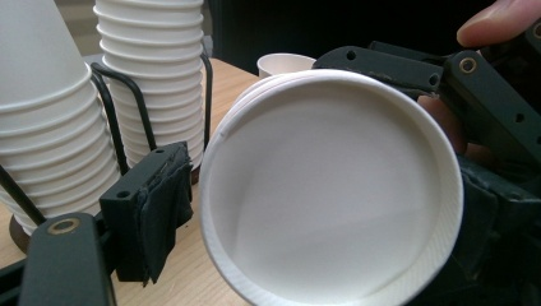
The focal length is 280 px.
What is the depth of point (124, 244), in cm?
7.0
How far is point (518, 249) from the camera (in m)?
0.068
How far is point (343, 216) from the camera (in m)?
0.082
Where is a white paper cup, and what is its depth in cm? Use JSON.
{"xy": [331, 221], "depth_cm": 8.2}
